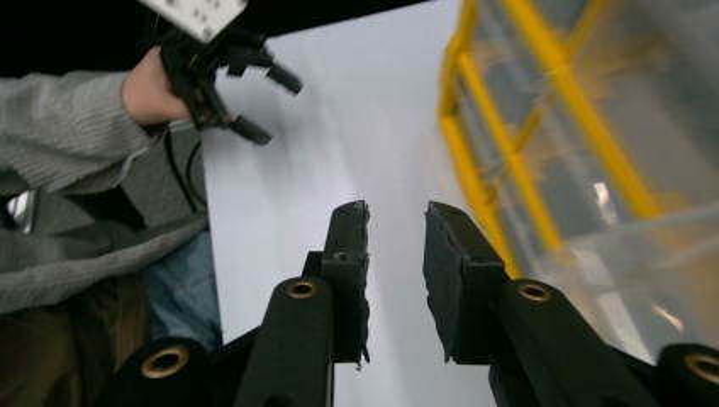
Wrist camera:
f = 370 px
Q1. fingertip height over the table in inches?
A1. About 11.1 inches.

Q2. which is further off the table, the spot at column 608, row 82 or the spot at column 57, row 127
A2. The spot at column 608, row 82.

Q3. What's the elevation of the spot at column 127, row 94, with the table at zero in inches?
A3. About 4.5 inches.

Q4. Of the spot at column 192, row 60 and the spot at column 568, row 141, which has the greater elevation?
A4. The spot at column 568, row 141.

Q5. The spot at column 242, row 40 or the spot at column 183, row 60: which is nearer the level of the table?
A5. The spot at column 242, row 40.

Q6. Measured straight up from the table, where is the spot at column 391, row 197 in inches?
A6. About 0.0 inches.

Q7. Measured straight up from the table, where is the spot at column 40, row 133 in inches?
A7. About 3.8 inches.

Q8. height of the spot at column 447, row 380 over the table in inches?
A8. About 0.0 inches.

